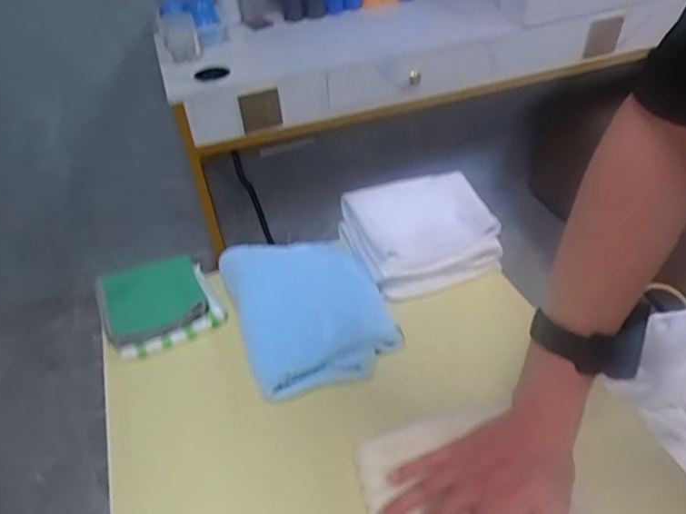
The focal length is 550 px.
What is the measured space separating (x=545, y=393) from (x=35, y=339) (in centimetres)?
174.1

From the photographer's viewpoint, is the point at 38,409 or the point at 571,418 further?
the point at 38,409

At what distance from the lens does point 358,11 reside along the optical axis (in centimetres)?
138.7

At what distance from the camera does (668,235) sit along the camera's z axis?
0.393 m

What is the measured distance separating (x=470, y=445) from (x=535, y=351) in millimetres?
98

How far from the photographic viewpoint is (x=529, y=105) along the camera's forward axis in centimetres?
203.9

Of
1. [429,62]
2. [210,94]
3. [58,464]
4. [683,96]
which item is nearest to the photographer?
[683,96]

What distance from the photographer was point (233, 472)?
643 millimetres

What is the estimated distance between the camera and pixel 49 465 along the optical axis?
54.20 inches

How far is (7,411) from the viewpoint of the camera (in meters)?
1.494

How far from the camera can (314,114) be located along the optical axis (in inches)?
48.64

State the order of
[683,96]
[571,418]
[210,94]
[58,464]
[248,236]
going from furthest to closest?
[248,236] → [58,464] → [210,94] → [571,418] → [683,96]

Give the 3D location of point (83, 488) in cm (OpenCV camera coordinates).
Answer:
(-64.2, 57.1, 133.6)

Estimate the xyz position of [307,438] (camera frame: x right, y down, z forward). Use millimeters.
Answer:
(-44, 225, 682)

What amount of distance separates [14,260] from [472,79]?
143.1 centimetres

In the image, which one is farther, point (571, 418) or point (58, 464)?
point (58, 464)

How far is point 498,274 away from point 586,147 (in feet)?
5.312

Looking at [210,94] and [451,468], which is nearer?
[451,468]

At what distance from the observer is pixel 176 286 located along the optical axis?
72.9cm

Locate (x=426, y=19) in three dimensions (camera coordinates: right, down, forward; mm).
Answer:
(196, -558, 1296)

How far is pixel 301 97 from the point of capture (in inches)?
47.27

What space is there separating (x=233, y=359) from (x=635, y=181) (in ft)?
1.540

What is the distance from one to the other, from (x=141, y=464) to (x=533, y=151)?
1.841 meters
